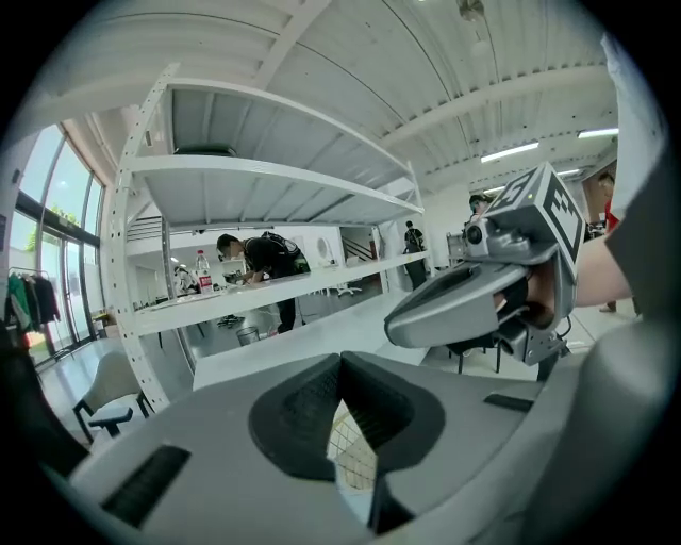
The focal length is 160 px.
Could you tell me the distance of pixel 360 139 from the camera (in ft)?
2.829

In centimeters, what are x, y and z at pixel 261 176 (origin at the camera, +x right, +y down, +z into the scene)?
(-26.1, -31.5, 46.6)

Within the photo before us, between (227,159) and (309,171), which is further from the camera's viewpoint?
(309,171)

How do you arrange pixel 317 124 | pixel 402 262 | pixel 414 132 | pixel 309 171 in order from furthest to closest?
pixel 414 132 → pixel 402 262 → pixel 317 124 → pixel 309 171

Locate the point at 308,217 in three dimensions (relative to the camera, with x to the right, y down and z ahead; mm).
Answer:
(-236, -400, 1192)

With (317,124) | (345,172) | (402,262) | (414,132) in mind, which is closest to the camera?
(317,124)

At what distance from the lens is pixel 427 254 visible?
1.382 metres

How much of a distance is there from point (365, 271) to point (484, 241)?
0.625 metres

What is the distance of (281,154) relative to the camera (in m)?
0.922

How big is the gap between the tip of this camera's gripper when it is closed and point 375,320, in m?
1.023

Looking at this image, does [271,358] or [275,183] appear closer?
[275,183]

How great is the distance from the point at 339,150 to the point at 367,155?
0.794 ft

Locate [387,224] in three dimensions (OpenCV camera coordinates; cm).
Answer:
(58.8, -54.3, 183.2)

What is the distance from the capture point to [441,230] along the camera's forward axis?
462.2 cm

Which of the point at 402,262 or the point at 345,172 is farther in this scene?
the point at 345,172

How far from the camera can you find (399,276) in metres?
1.888

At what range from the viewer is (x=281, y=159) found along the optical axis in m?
0.970

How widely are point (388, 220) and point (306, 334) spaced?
1.482 meters

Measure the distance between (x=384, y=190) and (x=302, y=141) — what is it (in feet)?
4.385

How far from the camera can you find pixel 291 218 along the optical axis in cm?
108.2

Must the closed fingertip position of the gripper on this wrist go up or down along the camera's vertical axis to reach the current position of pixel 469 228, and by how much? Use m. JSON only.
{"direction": "up", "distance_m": 0.091}

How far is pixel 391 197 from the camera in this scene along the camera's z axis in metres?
1.006

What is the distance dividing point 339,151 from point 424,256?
1.089 meters

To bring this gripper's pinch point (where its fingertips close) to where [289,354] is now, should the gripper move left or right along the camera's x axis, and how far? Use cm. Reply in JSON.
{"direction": "left", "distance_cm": 25.2}

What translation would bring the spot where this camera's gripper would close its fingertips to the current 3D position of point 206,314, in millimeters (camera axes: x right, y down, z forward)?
(-340, 61, 219)

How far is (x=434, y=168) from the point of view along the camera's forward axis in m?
3.250

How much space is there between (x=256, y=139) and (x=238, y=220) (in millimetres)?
506
